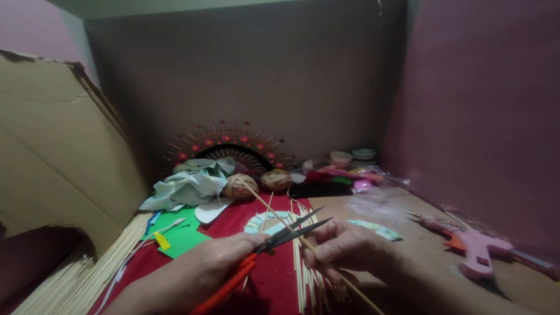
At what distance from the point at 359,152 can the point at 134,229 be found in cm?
64.4

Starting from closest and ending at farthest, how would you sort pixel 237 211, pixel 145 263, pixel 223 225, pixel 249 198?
pixel 145 263 < pixel 223 225 < pixel 237 211 < pixel 249 198

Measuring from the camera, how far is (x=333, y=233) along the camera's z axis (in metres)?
0.214

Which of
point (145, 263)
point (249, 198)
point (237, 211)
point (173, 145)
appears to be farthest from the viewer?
point (173, 145)

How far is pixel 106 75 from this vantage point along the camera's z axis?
0.419 m

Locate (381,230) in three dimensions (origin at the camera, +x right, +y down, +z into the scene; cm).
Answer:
(18.1, 17.5, 34.4)

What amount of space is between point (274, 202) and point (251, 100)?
406 mm

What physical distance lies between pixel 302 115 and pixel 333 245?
1.732ft

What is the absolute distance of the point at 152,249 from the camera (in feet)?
0.955

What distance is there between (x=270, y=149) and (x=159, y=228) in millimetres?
409

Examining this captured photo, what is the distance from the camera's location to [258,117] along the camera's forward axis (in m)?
0.570

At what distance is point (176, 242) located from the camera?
0.306 metres

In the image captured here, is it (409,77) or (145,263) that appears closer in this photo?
(145,263)

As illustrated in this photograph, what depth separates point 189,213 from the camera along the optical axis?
38.7cm

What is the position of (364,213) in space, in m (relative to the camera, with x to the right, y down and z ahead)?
(0.178, 0.158, 0.403)

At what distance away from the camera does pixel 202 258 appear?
0.534ft

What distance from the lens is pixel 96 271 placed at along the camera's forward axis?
0.801ft

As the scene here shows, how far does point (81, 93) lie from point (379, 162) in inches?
31.60

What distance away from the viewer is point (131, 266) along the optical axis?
258mm

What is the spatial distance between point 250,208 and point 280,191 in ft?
0.336

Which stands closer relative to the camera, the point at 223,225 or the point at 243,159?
the point at 223,225

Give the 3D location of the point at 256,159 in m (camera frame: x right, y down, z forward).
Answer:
(-0.083, 0.011, 0.605)

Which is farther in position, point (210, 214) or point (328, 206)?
point (328, 206)
